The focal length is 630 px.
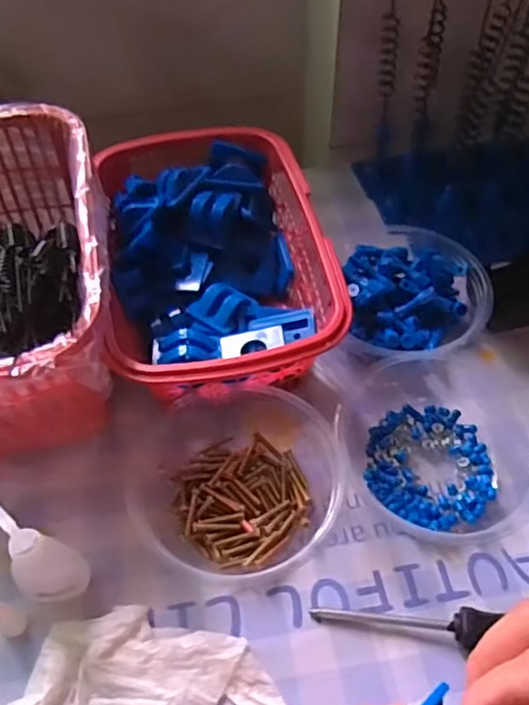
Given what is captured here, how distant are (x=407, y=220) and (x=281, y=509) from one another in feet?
0.863

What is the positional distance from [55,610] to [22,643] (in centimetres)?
2.2

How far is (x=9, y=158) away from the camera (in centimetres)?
44.5

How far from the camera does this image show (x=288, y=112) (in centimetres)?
62.1

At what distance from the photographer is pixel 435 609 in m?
0.332

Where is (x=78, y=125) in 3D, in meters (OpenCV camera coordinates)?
(-0.123, -0.149, 0.414)

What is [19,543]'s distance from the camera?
29.1cm

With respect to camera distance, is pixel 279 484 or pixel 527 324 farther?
pixel 527 324

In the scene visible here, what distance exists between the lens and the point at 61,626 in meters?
0.324

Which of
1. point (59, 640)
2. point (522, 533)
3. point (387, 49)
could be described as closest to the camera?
point (59, 640)

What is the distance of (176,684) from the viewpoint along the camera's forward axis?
0.309 m

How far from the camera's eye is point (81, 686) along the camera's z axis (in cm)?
31.0

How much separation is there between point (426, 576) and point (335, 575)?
0.165 feet

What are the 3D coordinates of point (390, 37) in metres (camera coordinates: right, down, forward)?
(0.091, -0.228, 0.455)

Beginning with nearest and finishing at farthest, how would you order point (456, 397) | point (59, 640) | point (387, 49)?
point (59, 640)
point (456, 397)
point (387, 49)

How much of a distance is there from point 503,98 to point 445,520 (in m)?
0.312

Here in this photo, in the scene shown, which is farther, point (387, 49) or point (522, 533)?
point (387, 49)

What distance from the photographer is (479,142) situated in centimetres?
48.0

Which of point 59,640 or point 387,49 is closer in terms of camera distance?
point 59,640

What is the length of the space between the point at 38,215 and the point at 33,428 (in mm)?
193

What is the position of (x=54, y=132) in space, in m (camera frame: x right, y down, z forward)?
(-0.143, -0.150, 0.428)

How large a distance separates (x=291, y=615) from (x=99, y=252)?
0.731 ft

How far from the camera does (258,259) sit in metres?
0.463
